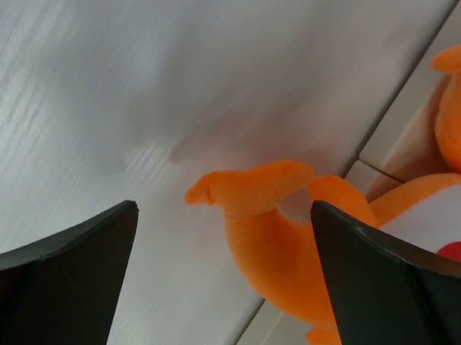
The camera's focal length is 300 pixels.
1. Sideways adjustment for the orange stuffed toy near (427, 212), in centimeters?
right 11.7 cm
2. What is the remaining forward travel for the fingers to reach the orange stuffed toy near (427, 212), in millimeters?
7 mm
